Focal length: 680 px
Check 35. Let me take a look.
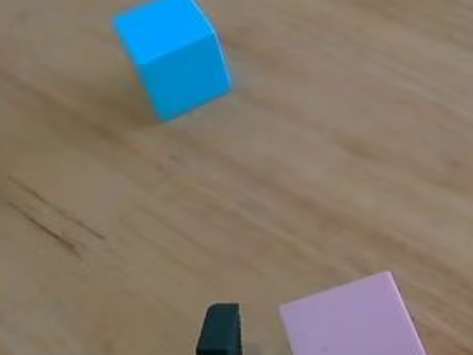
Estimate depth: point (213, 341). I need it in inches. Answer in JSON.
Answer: {"estimate_in": 6}
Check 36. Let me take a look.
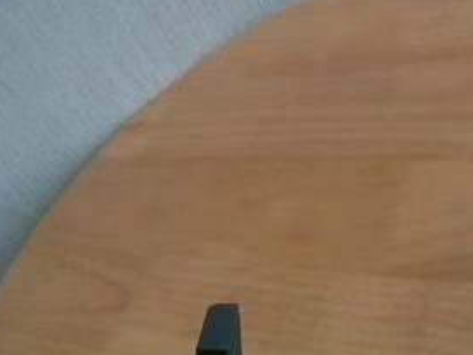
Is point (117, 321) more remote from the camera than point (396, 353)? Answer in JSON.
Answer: {"estimate": true}
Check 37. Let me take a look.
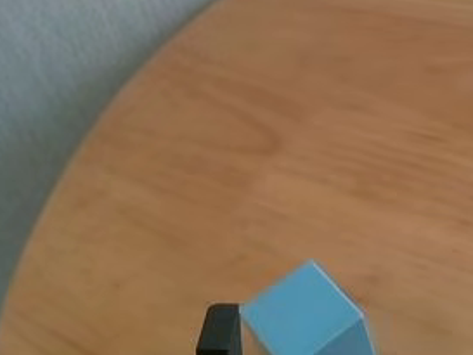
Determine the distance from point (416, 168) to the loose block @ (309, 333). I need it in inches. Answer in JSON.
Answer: {"estimate_in": 4}
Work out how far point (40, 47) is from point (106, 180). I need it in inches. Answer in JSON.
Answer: {"estimate_in": 5}
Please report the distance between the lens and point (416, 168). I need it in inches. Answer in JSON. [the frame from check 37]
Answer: {"estimate_in": 11}
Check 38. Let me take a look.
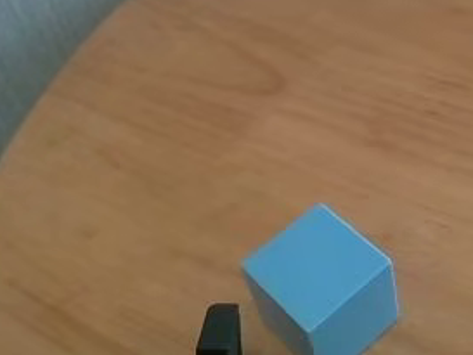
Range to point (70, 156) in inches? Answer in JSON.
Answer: {"estimate_in": 11}
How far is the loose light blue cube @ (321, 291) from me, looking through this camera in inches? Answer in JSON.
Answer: {"estimate_in": 7}
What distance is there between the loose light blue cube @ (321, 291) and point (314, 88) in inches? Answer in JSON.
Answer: {"estimate_in": 5}
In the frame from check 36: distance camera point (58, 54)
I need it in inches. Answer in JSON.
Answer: {"estimate_in": 19}
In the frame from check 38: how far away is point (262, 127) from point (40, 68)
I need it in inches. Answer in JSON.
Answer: {"estimate_in": 7}
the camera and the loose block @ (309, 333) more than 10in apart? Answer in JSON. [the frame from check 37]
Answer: {"estimate": false}
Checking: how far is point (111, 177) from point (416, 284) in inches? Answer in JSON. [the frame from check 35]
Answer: {"estimate_in": 4}
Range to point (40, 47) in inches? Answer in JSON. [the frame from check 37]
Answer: {"estimate_in": 16}
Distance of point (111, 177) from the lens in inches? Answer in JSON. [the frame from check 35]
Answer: {"estimate_in": 10}
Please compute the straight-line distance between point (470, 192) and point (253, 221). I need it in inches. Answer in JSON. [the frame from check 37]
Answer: {"estimate_in": 4}
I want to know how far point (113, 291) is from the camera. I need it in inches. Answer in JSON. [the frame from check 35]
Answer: {"estimate_in": 9}
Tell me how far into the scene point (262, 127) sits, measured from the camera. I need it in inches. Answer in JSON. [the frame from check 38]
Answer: {"estimate_in": 10}
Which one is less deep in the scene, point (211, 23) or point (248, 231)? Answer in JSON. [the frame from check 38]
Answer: {"estimate": "point (248, 231)"}
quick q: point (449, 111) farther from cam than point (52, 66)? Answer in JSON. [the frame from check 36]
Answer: {"estimate": false}
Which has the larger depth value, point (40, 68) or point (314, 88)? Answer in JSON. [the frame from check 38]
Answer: {"estimate": "point (40, 68)"}
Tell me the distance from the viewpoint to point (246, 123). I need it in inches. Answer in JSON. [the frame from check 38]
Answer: {"estimate_in": 11}
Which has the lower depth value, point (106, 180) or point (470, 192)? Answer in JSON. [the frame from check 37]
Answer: {"estimate": "point (470, 192)"}
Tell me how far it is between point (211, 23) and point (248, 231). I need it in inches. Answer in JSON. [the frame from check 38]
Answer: {"estimate_in": 5}
